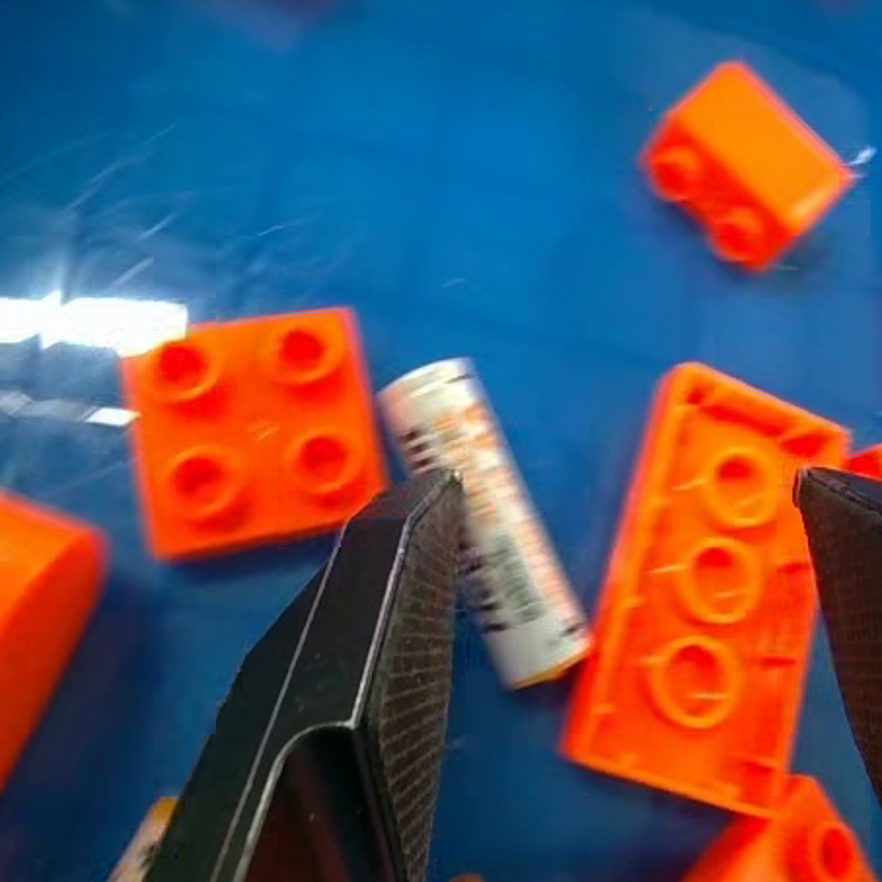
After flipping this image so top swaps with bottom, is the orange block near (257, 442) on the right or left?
left

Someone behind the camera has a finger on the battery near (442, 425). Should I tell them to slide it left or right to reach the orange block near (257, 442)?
left

